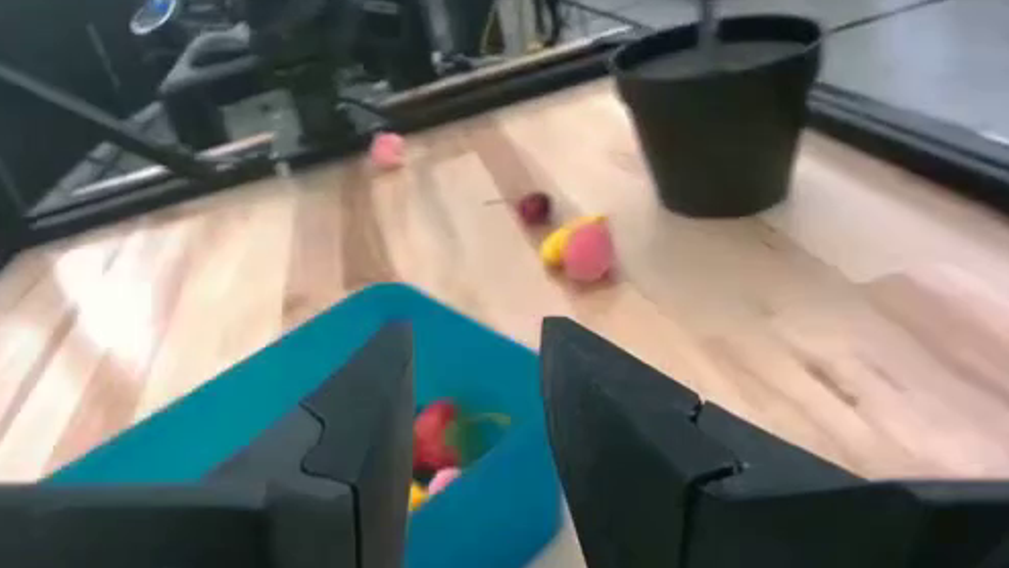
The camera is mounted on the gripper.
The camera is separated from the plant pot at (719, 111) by 37.1 centimeters.
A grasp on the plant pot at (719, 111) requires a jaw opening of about 9.7 centimeters.
